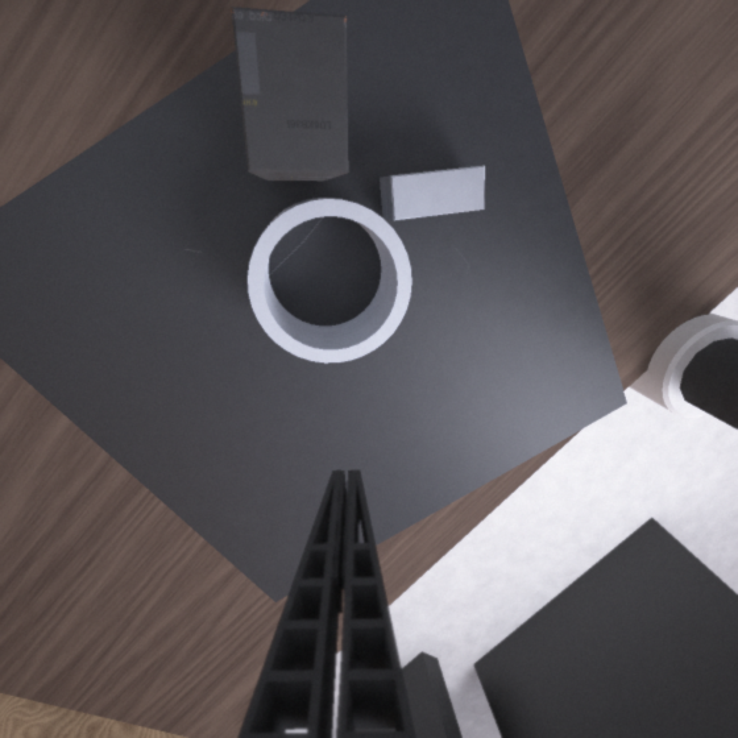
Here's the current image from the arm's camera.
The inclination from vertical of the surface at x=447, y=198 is 90 degrees.
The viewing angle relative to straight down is 26 degrees.
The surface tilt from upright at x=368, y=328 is 1 degree.
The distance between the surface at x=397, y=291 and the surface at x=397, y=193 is 5.5 centimetres.
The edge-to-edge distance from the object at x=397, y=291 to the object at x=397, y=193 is 0.5 centimetres.
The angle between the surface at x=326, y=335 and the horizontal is 90 degrees.
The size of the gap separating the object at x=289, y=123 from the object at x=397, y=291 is 0.9 centimetres.
